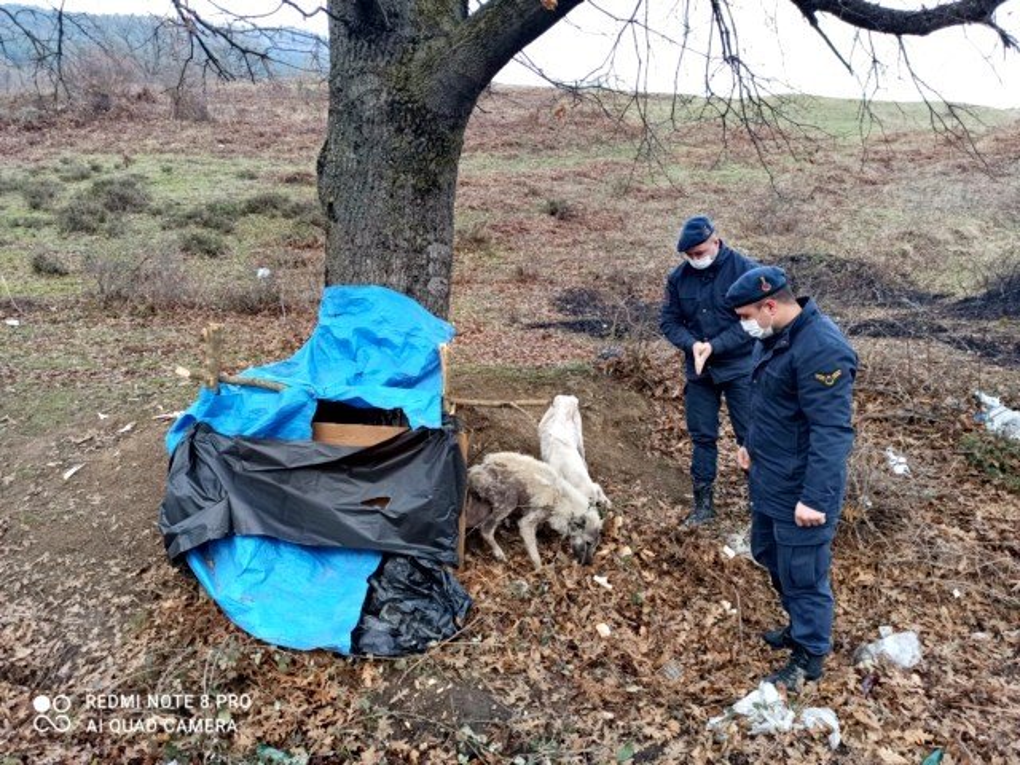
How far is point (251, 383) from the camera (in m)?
3.91
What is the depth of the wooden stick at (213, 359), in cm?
381.1
